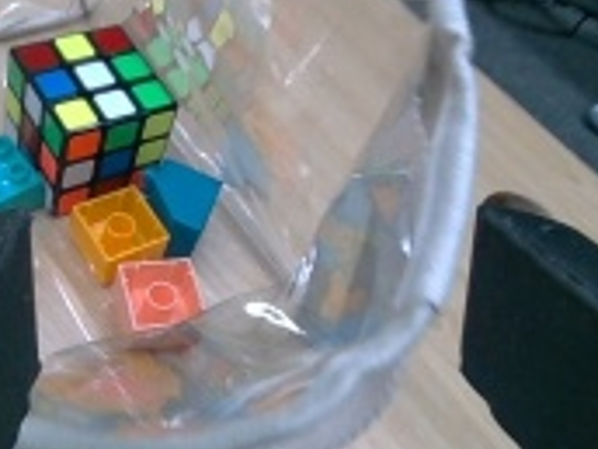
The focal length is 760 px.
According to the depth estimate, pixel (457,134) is 16 centimeters from the camera.
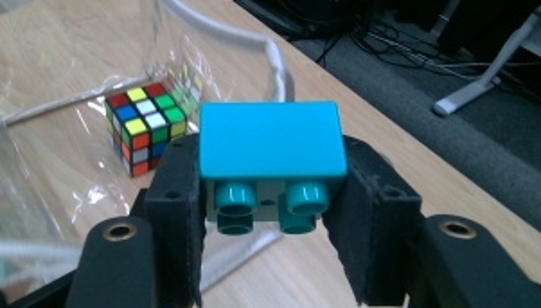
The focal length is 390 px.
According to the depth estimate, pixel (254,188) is 8 centimeters from the camera.
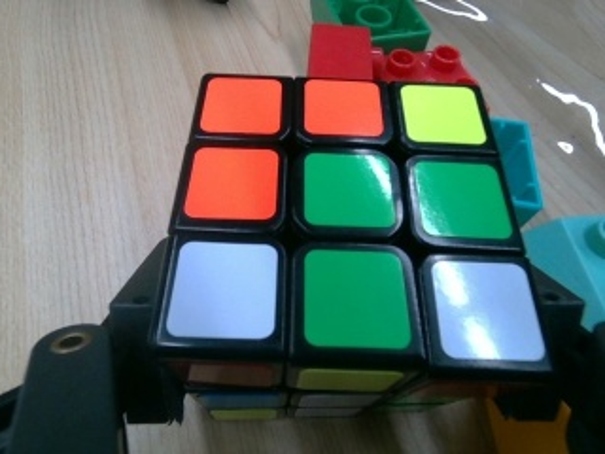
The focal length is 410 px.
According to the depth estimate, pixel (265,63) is 17 centimeters from the camera.
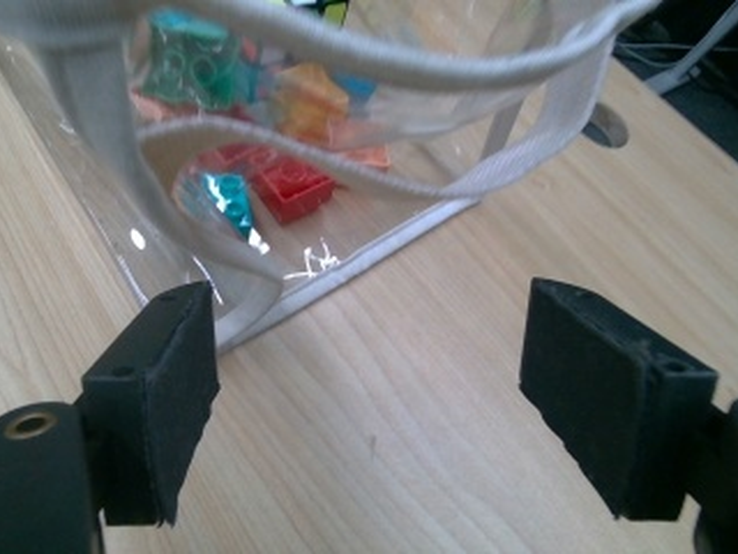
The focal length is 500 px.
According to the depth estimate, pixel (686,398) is 7 centimeters from the camera.
